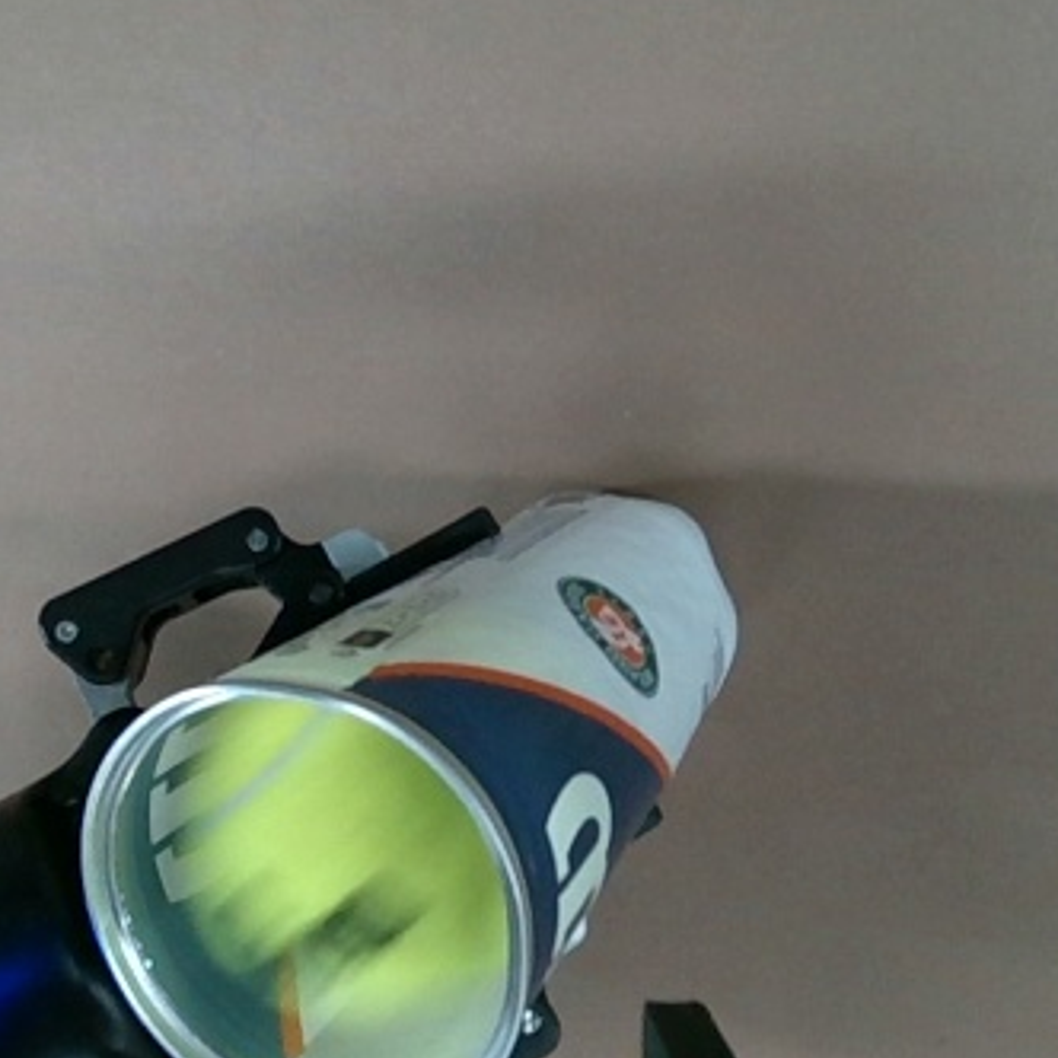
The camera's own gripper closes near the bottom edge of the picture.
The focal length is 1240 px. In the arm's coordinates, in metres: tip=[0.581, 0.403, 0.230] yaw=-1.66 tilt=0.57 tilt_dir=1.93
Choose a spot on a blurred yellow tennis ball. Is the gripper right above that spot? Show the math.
Blurred yellow tennis ball: pixel (291, 890)
Spot straight below the gripper: (442, 848)
Gap right in the picture ≈ -0.025 m
Gap up in the picture ≈ -0.011 m
Picture right, in the arm's axes = (cos(yaw), sin(yaw)) = (cos(-1.66), sin(-1.66)) = (-0.089, -0.996)
Picture up, in the arm's axes = (-sin(yaw), cos(yaw)) = (0.996, -0.089)
Move = gap right · picture right + gap up · picture up = -0.025 · (-0.089, -0.996) + (-0.011) · (0.996, -0.089) = (-0.009, 0.026) m
Target = tip + move = (0.581, 0.403) + (-0.009, 0.026) = (0.572, 0.429) m
Distance to move = √((-0.009)² + 0.026²) = 0.028 m
Lined up (within 0.02 m)? 0.028 ≥ 0.02, so no
